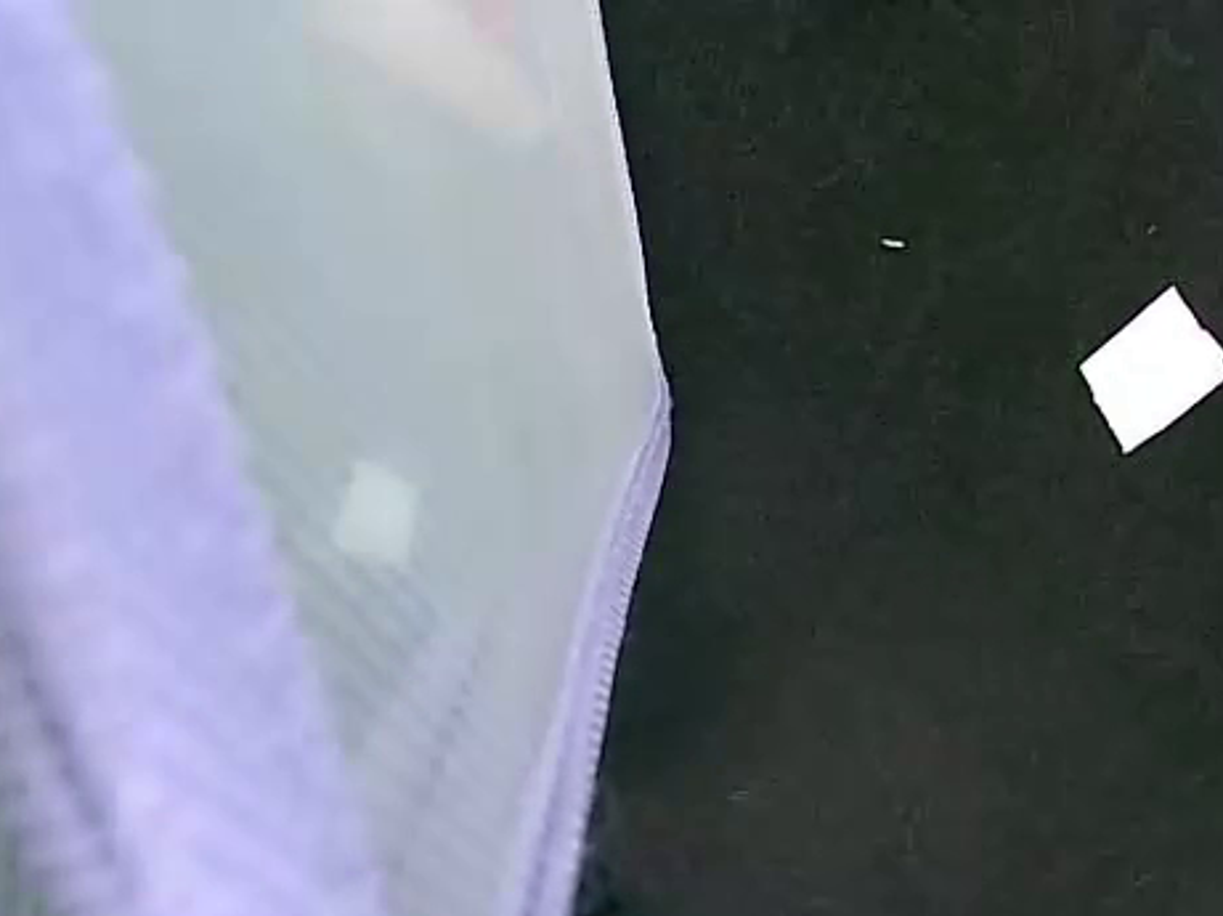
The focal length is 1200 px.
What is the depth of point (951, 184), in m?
0.229
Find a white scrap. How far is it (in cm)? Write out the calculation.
Location: (1155, 367)
Opposite edges: (1119, 331), (1183, 413)
Size in pixels = sqrt((1183 - 1119)**2 + (413 - 331)**2) = 104 px
Real size ~ 2.1 cm
Distance from the camera = focal length * real size / size in pixels = 1200 * 2.1 / 104 = 24.2 cm
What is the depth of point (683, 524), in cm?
24.7
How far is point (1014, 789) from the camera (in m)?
0.262
